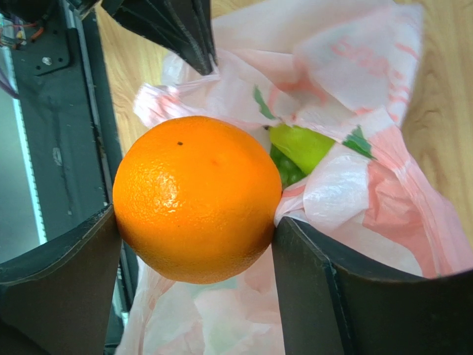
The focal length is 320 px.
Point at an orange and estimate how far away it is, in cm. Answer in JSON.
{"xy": [197, 198], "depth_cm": 11.4}
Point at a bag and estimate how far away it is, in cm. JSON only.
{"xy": [357, 185], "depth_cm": 12.2}
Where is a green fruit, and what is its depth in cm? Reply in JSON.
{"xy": [302, 144], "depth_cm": 26.6}
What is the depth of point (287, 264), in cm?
8.9
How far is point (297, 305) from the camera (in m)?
0.08
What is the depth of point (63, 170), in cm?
47.1
